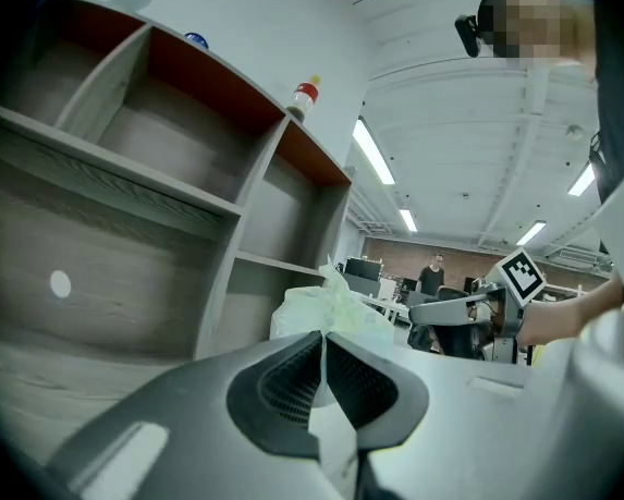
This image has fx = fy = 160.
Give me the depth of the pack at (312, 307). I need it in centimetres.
11.1 centimetres

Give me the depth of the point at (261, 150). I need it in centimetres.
27.9 centimetres

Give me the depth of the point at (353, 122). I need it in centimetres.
62.7 centimetres

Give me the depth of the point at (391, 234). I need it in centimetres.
483.5 centimetres

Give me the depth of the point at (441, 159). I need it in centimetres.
179.1 centimetres

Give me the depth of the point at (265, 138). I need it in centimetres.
29.4 centimetres

